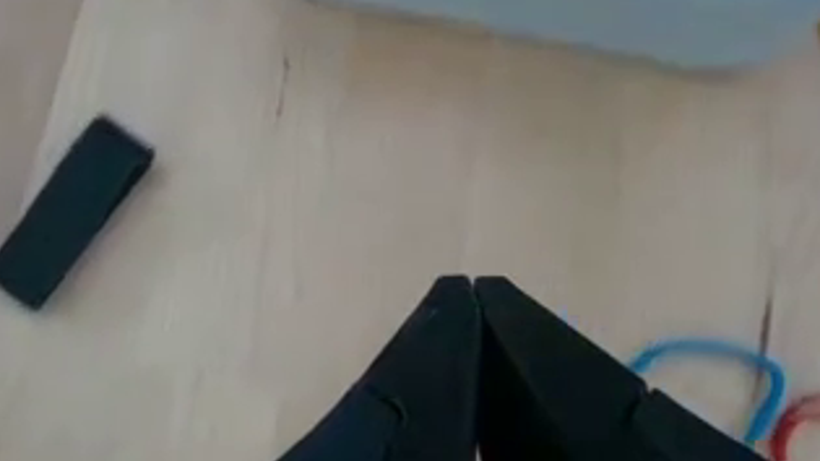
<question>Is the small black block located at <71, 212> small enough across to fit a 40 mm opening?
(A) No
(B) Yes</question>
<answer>B</answer>
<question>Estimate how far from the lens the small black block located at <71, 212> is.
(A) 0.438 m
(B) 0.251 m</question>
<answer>B</answer>
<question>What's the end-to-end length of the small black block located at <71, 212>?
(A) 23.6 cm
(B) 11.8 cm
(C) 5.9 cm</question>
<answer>C</answer>
